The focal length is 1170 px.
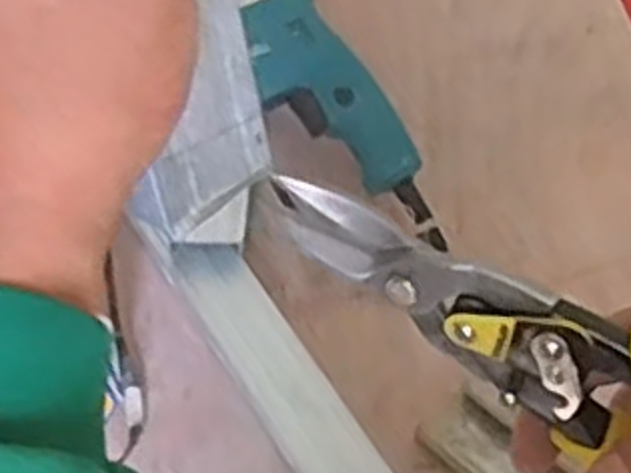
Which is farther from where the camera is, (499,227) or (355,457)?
(499,227)

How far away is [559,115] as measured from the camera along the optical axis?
93.7 cm

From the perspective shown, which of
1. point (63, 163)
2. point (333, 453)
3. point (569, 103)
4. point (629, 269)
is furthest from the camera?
point (569, 103)

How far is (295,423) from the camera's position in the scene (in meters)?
0.758

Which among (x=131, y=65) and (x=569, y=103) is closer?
(x=131, y=65)

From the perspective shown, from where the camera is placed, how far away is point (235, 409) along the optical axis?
0.817 metres

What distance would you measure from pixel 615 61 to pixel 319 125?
0.911 feet

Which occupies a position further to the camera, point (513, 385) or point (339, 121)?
point (339, 121)

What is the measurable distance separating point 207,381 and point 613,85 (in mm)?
423

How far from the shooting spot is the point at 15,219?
12.30 inches

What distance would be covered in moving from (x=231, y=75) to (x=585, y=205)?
552 mm

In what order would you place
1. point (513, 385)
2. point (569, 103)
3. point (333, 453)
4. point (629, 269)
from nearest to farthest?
point (513, 385) < point (333, 453) < point (629, 269) < point (569, 103)

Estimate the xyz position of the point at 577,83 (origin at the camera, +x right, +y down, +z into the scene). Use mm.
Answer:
(218, -128, 965)

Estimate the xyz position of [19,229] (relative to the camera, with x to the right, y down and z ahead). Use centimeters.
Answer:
(-7.7, -0.2, 31.3)

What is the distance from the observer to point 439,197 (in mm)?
887

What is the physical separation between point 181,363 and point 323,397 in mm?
112

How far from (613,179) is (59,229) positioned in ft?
2.157

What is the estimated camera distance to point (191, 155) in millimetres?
387

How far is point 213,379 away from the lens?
822mm

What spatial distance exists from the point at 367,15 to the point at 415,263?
0.635 m

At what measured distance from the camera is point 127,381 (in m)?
0.803

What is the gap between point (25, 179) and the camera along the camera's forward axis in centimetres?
31.4

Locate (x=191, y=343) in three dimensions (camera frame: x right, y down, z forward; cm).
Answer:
(-8.7, 7.6, 83.1)
